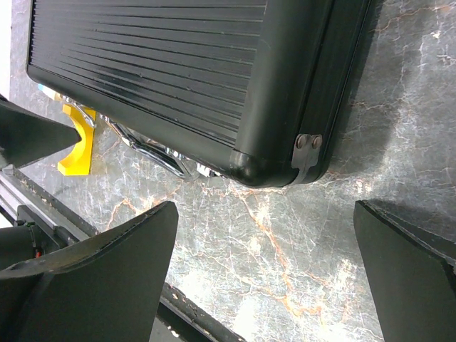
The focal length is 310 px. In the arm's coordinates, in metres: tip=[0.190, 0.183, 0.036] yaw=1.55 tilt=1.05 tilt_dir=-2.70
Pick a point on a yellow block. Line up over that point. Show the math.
Yellow block: at (73, 165)
Where the gripper would land: (301, 202)
Offset right in the image: about -0.291 m
Offset up in the image: about 0.025 m
Image right, in the arm's axes = (cos(yaw), sin(yaw)) = (cos(1.55), sin(1.55)) = (0.021, 1.000)
Image up, in the arm's axes = (-sin(yaw), cos(yaw)) = (-1.000, 0.021)
Move = offset right * image right + offset up * image up = -0.291 * (0.021, 1.000) + 0.025 * (-1.000, 0.021) = (-0.031, -0.290) m
Goal = tip + move = (0.190, 0.183) + (-0.031, -0.290) = (0.159, -0.107) m
Distance to move = sqrt((-0.031)^2 + (-0.290)^2) = 0.292 m
Lined up already (within 0.02 m)? 0.292 >= 0.02, so no
